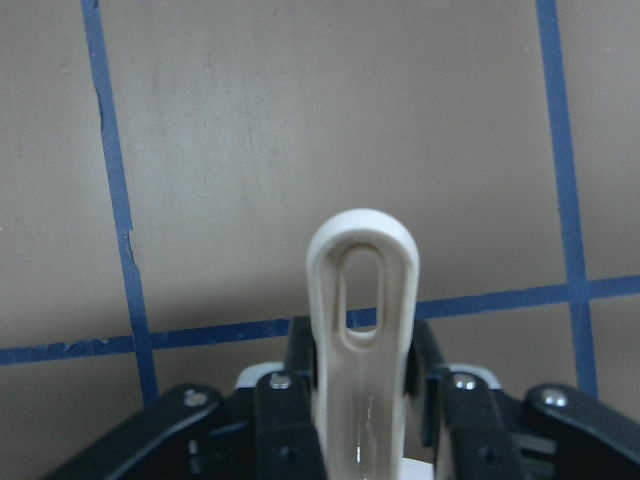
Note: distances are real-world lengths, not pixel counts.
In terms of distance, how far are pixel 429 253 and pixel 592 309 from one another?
0.09 meters

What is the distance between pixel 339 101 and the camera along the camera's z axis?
246mm

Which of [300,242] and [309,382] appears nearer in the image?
[309,382]

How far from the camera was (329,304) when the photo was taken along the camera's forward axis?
144 millimetres

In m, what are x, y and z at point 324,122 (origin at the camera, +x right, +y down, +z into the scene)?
(0.000, -0.062, 0.246)

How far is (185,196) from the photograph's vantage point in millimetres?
255

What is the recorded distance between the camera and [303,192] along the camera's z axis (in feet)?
0.81

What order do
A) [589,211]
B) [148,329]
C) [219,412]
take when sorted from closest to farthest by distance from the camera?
[219,412] < [589,211] < [148,329]

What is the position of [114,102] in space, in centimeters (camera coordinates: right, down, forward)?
(-11.8, -7.6, 25.9)

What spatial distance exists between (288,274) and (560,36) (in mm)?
186

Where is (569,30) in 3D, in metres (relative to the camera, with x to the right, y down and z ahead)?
(0.124, -0.106, 0.234)

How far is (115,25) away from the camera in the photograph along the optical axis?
258 millimetres

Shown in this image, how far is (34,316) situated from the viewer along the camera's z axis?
26.5cm

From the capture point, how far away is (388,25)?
0.24 m

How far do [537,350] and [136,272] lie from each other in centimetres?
21.9

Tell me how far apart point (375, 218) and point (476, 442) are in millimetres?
67

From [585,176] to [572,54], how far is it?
6.2cm

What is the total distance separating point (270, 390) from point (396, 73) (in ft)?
0.63

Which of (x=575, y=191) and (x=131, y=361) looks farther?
(x=131, y=361)

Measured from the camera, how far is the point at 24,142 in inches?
10.41

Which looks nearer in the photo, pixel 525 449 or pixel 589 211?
pixel 525 449

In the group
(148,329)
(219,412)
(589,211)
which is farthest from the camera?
(148,329)

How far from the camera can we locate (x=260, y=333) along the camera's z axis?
0.25 m
